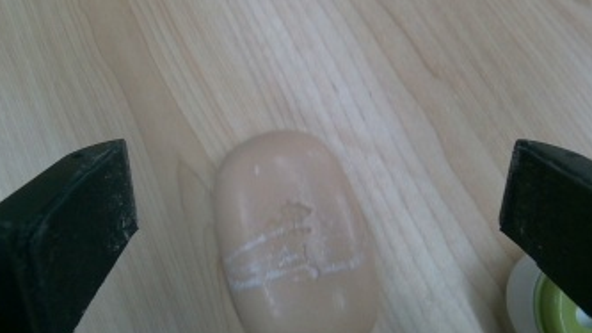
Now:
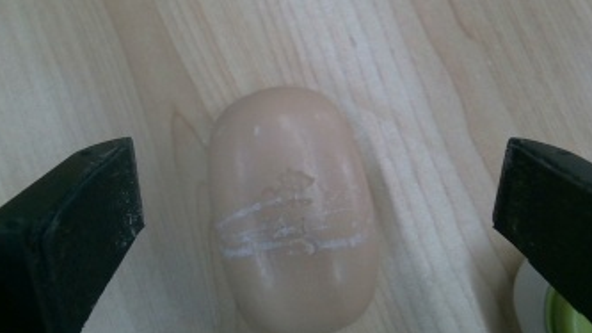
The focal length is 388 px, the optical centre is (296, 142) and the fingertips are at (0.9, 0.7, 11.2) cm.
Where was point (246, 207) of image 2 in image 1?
[252, 240]
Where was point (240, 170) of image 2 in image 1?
[244, 206]
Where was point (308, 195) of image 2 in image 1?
[307, 224]
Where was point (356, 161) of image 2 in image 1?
[348, 191]
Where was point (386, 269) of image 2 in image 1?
[386, 292]
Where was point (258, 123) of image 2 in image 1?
[257, 163]
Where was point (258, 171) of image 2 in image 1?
[261, 206]
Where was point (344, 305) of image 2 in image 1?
[350, 327]
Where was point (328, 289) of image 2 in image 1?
[333, 311]
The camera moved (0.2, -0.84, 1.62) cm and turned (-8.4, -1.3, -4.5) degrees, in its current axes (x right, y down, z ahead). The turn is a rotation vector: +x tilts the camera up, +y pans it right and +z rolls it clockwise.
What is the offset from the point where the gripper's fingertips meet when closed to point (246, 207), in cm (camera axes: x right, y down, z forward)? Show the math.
In image 1: (252, 240)
Lens distortion: small
With the camera's turn undone = (252, 240) rotated by (8.4, 1.3, 4.5) degrees = (257, 178)
Parallax in y = 178 - 207 = -29 px
Pixels from centre = 178 - 142 = 36 px
Depth = (focal length * move down - pixels from centre * move ahead) / parallax = (388 * (-0.84) - 36 * 1.62) / (-29) = (-325.92 - 58.32) / (-29) = -384.24 / (-29) = 13.2 cm
Right of the camera = (x - centre x) * depth / focal length = (246 - 296) * 13.2 / 388 = -1.7 cm
Down from the camera = (y - centre y) * depth / focal length = (207 - 142) * 13.2 / 388 = 2.2 cm
From the fingertips = (right, down, depth) - fingertips = (-1.7, 2.2, 13.2) - (0.9, 0.7, 11.2) = (-2.6, 1.5, 2.0) cm
Between the fingers? no
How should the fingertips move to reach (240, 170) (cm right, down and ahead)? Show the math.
In image 1: (244, 206)
Lens distortion: small
With the camera's turn undone = (244, 206) rotated by (8.4, 1.3, 4.5) degrees = (251, 145)
Parallax in y = 145 - 170 = -25 px
Pixels from centre = 145 - 142 = 3 px
Depth = (focal length * move down - pixels from centre * move ahead) / parallax = (388 * (-0.84) - 3 * 1.62) / (-25) = (-325.92 - 4.86) / (-25) = -330.78 / (-25) = 13.2 cm
Right of the camera = (x - centre x) * depth / focal length = (240 - 296) * 13.2 / 388 = -1.9 cm
Down from the camera = (y - centre y) * depth / focal length = (170 - 142) * 13.2 / 388 = 1.0 cm
From the fingertips = (right, down, depth) - fingertips = (-1.9, 1.0, 13.2) - (0.9, 0.7, 11.2) = (-2.8, 0.3, 2.0) cm
Between the fingers? no
